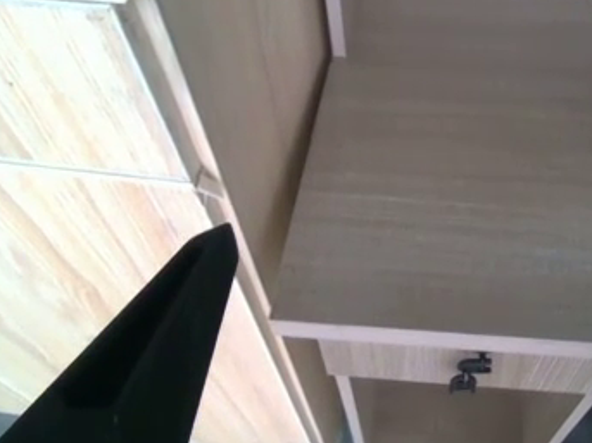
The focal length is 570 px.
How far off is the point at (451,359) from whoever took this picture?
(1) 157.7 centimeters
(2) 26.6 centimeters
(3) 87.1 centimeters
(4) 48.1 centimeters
(4) 48.1 centimeters
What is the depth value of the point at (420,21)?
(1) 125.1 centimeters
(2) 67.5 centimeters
(2) 67.5 centimeters
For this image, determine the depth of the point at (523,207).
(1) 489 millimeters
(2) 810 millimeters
(1) 489 millimeters
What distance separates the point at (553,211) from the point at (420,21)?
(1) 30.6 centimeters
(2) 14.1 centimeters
(1) 30.6 centimeters
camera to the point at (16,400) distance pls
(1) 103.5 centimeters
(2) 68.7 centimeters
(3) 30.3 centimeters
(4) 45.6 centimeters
(1) 103.5 centimeters
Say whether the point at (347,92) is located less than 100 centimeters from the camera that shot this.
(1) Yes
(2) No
(1) Yes
